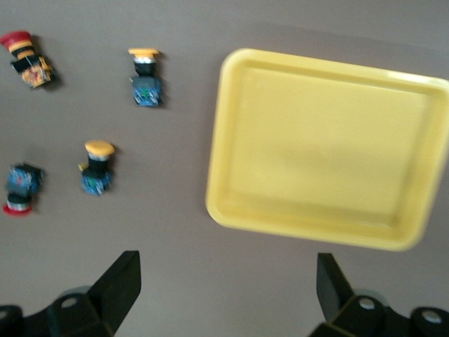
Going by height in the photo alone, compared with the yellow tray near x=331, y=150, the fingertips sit lower.
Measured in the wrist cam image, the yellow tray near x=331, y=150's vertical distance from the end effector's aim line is 24 millimetres up.
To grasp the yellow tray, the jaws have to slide right.
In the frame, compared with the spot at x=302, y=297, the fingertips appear higher.
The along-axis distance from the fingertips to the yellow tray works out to 303 millimetres.
